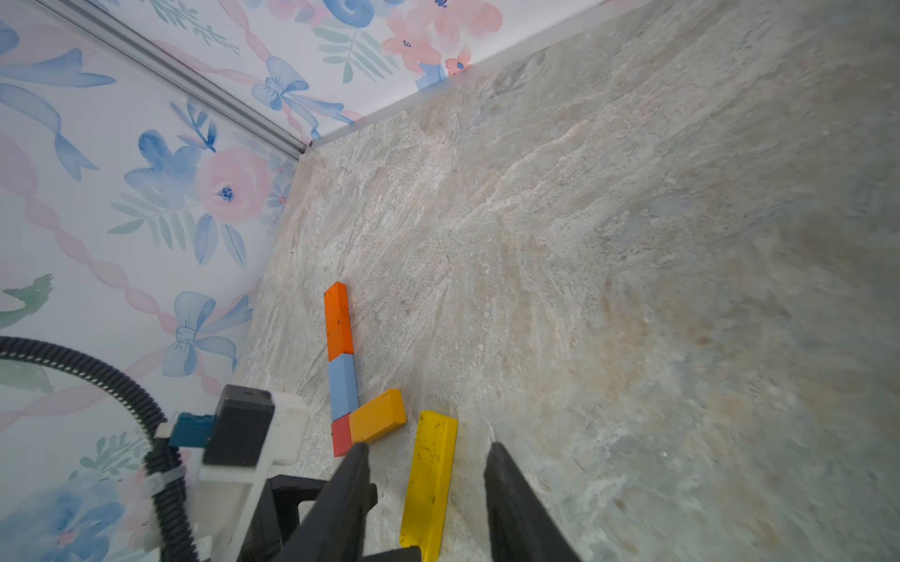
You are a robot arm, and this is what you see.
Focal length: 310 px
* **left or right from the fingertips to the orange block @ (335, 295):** Left
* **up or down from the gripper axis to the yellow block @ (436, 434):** Down
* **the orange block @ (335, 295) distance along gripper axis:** 27.3 cm
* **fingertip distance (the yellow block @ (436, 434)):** 15.8 cm
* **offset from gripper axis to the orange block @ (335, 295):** Left 11.8 cm, down 9.9 cm
